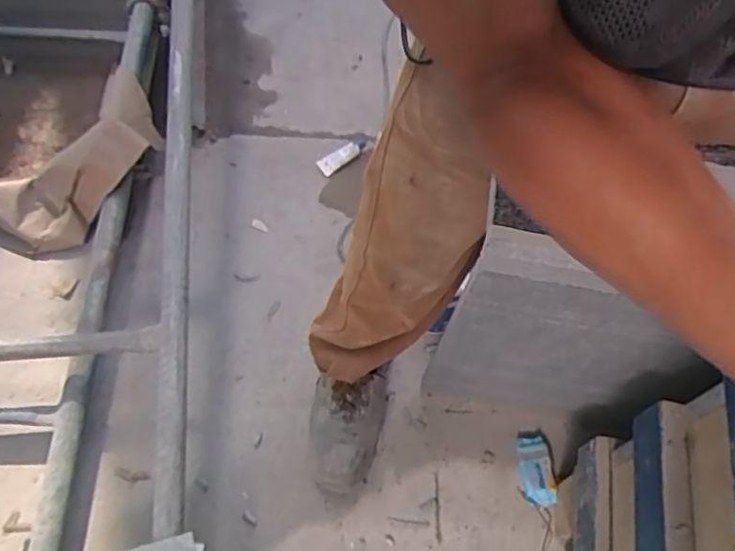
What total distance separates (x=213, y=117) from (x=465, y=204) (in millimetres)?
869

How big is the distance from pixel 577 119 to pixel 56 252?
1.150 metres

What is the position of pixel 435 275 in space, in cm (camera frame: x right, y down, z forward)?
(7.4, 0.1, 70.1)

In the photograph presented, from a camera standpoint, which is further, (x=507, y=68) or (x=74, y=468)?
(x=74, y=468)

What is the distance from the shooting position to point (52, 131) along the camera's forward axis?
127.1cm

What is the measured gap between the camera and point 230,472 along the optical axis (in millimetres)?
1052

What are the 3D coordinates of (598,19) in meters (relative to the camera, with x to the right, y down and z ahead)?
(0.110, -0.122, 0.301)

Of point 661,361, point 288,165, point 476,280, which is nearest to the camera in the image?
point 476,280

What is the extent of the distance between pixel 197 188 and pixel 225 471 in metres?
0.514

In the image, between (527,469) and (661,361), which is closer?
(661,361)

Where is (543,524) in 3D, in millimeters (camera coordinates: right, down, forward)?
(283, 402, 1022)

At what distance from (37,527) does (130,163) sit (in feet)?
1.980

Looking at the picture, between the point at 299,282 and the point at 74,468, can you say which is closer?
the point at 74,468

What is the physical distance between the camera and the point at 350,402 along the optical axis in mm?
1017

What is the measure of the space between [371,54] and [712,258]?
4.135 feet

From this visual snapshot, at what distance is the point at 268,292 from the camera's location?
1.198 metres

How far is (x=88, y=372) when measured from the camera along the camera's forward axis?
106.0cm

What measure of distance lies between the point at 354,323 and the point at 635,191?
62.8 centimetres

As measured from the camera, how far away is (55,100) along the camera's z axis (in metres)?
1.307

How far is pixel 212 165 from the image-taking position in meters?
1.297

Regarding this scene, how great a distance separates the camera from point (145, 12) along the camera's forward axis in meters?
1.252

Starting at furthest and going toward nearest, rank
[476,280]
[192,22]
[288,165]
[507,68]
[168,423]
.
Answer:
[288,165]
[192,22]
[168,423]
[476,280]
[507,68]

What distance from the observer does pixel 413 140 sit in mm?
575
